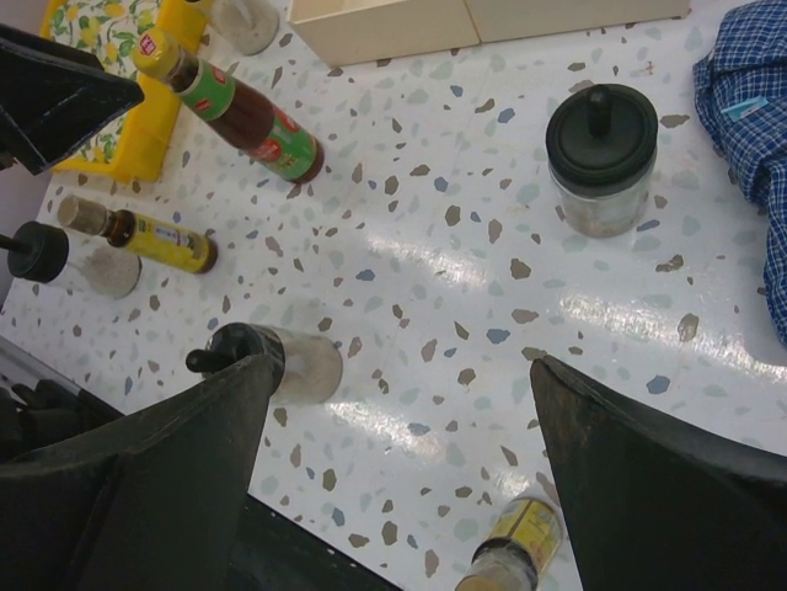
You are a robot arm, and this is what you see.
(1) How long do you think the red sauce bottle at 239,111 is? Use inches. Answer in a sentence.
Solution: From one end to the other, the red sauce bottle at 239,111 is roughly 7.5 inches.
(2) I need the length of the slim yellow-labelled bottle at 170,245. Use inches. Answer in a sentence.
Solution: Along its longest axis, the slim yellow-labelled bottle at 170,245 measures 6.0 inches.
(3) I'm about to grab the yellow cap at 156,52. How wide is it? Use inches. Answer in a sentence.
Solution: The yellow cap at 156,52 has a width of 1.2 inches.
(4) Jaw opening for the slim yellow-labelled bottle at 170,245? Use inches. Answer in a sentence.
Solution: The true width of the slim yellow-labelled bottle at 170,245 is 1.4 inches.
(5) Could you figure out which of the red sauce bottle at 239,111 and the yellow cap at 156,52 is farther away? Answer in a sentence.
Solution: Of the red sauce bottle at 239,111 and the yellow cap at 156,52, the one with the larger depth is the red sauce bottle.
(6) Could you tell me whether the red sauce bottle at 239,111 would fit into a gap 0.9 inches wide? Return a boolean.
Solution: False
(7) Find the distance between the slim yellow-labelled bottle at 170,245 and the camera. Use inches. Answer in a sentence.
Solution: Looking through the camera, the slim yellow-labelled bottle at 170,245 is about 18.7 inches away.
